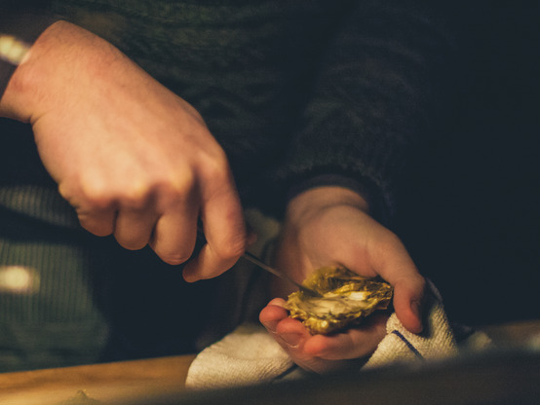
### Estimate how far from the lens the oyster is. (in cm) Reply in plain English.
By my estimate, the oyster is 54.3 centimetres from the camera.

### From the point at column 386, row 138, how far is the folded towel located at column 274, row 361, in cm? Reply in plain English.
The folded towel located at column 274, row 361 lies at a distance from the point at column 386, row 138 of about 28.6 centimetres.

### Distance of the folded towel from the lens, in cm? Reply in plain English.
By my estimate, the folded towel is 52.7 centimetres from the camera.

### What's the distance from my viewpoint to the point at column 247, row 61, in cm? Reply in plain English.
In camera coordinates, the point at column 247, row 61 has a depth of 62.7 centimetres.

